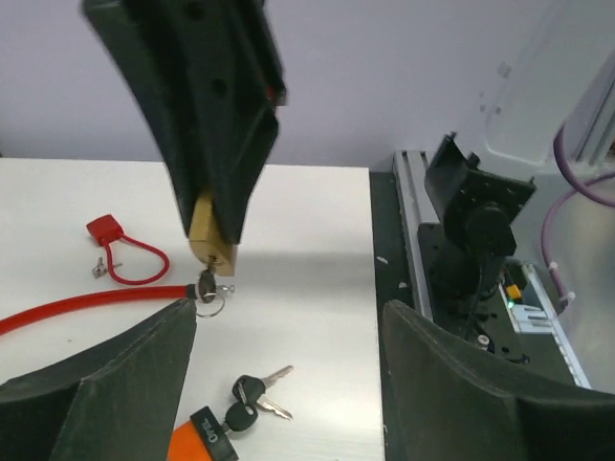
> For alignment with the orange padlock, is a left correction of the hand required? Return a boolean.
true
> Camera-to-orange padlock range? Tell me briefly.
The orange padlock is at a depth of 28.4 cm.
